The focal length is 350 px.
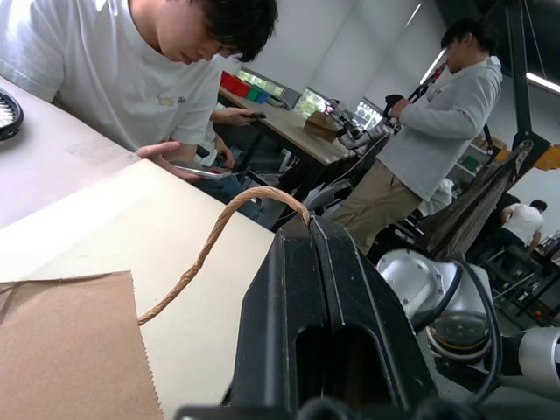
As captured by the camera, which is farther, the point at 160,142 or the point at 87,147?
the point at 160,142

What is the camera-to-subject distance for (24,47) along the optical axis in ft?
2.07

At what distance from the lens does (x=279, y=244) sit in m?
0.08

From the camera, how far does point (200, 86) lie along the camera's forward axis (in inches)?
33.86

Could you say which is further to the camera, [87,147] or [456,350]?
[87,147]

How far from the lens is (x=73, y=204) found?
1.470 ft

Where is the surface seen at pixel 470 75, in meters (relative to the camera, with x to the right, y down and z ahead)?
(0.760, -0.543, 1.369)

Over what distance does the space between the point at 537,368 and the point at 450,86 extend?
4.616 ft

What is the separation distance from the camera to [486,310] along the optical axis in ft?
1.00

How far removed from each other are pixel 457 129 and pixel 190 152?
1.05 metres

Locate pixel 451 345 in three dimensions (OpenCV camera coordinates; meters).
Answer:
(0.163, 0.128, 0.326)

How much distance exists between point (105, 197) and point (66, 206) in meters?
0.07

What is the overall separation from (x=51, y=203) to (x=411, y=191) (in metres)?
1.48

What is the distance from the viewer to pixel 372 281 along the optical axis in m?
0.07

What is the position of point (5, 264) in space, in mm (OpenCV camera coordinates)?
(-248, 49, 307)

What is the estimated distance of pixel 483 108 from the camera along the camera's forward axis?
1.35m

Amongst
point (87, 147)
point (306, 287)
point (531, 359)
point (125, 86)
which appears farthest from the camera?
point (125, 86)

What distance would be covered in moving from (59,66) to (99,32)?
0.10 meters

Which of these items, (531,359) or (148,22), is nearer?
(531,359)

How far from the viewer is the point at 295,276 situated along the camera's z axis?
67 mm

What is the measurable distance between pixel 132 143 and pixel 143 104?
10.1cm

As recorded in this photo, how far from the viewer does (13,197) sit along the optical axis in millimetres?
400

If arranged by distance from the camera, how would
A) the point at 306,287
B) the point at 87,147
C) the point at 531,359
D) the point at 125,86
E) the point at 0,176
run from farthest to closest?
the point at 125,86 → the point at 87,147 → the point at 0,176 → the point at 531,359 → the point at 306,287
